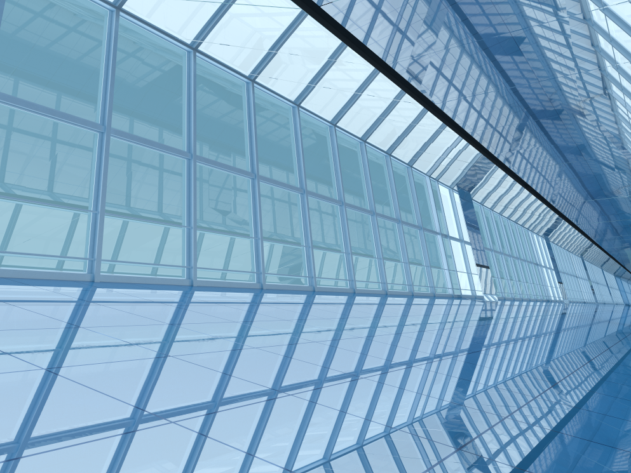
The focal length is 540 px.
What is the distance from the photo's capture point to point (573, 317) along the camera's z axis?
19543 mm

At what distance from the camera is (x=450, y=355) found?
6.25 metres

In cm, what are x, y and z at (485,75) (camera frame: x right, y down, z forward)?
(264, -241, 800)

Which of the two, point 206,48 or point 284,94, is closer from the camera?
point 206,48

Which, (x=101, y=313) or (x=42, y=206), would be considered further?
(x=42, y=206)

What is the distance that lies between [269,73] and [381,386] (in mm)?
7909

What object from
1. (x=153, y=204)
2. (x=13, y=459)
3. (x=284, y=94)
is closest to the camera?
(x=13, y=459)

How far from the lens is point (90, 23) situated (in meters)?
55.0

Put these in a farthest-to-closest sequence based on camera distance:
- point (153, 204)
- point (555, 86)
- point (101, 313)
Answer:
1. point (153, 204)
2. point (555, 86)
3. point (101, 313)

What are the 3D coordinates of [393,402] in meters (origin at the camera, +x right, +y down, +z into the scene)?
(0.48, 0.98, 3.82)

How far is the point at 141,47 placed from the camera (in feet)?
177

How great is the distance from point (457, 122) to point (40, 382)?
8725 millimetres

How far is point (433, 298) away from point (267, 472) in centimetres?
1673

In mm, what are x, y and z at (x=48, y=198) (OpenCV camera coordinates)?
(-26739, -3781, 55358)

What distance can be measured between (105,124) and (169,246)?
1670 inches

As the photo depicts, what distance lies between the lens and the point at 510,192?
62.1ft

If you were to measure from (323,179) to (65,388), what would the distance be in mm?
39069

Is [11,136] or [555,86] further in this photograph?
[11,136]

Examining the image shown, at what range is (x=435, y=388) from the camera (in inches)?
175

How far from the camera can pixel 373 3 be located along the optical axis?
19.1 ft

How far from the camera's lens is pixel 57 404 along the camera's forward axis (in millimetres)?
2780

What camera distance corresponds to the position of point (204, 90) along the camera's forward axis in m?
51.1

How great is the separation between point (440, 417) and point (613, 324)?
17.6 metres
